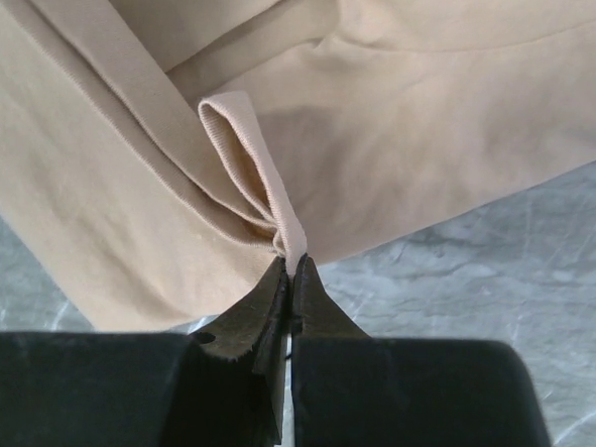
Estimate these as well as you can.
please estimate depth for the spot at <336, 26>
16.8 centimeters.

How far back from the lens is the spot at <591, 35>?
15.4 centimeters.

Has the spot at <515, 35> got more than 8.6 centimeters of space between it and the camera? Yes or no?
Yes.

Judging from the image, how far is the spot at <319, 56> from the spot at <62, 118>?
12.9 centimeters.

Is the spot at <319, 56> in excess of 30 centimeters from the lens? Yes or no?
No.

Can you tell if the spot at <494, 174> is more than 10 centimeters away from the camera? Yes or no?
Yes.

